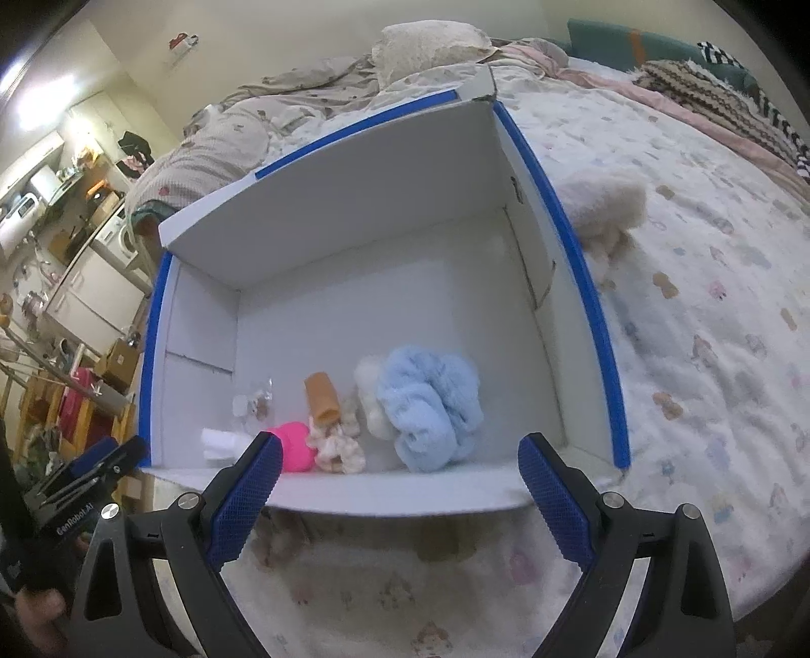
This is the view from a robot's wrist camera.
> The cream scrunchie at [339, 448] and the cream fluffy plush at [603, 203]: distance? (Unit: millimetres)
Approximately 289 mm.
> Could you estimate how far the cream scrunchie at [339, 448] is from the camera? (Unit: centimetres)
Approximately 22.7 cm.
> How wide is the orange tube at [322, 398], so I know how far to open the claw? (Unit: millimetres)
Approximately 27 mm.
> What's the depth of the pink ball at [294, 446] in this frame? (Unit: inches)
Approximately 9.6 in.
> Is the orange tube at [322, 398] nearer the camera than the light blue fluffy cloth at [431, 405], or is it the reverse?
The light blue fluffy cloth.
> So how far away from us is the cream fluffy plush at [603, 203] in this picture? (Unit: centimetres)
Approximately 19.4 cm.
